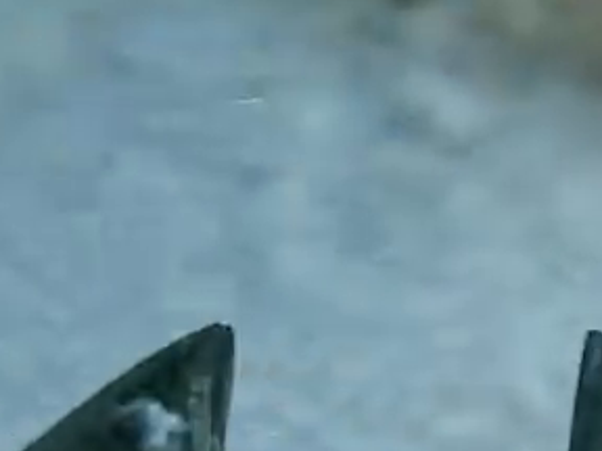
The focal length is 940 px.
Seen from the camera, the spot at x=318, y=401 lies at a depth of 25.3 centimeters.
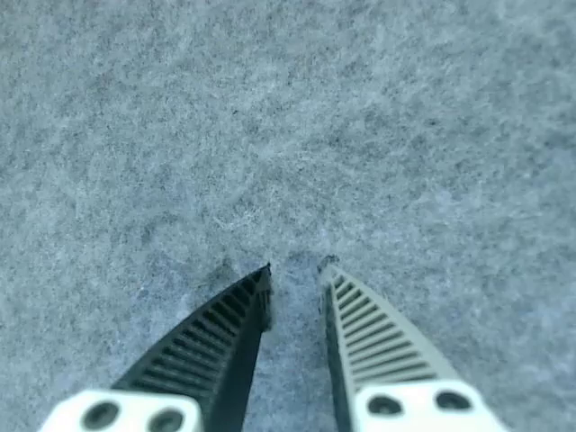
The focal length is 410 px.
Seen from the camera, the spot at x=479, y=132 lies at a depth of 11.0 centimeters.
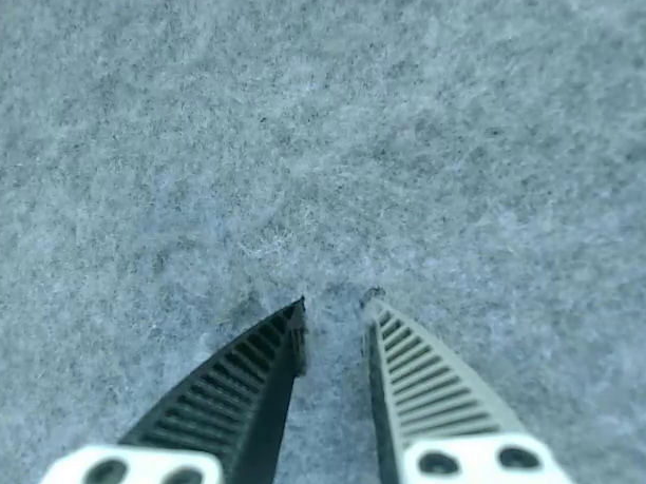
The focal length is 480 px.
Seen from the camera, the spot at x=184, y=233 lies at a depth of 15.2 centimeters.
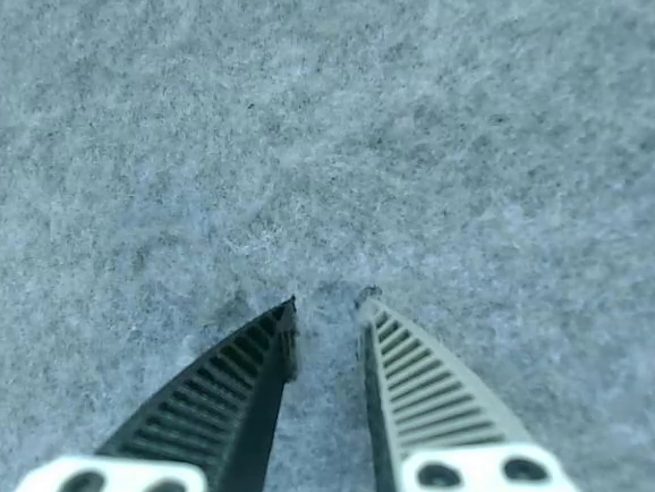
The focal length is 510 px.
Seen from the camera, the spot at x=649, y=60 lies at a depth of 10.4 centimeters.
